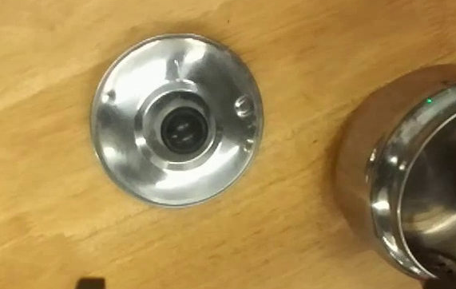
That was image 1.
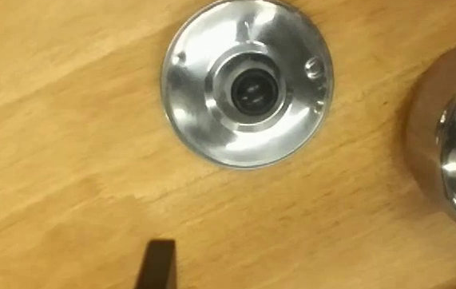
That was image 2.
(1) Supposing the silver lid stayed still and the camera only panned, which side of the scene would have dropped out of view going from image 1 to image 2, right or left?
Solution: Right.
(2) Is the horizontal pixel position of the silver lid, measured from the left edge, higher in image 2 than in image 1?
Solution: Yes.
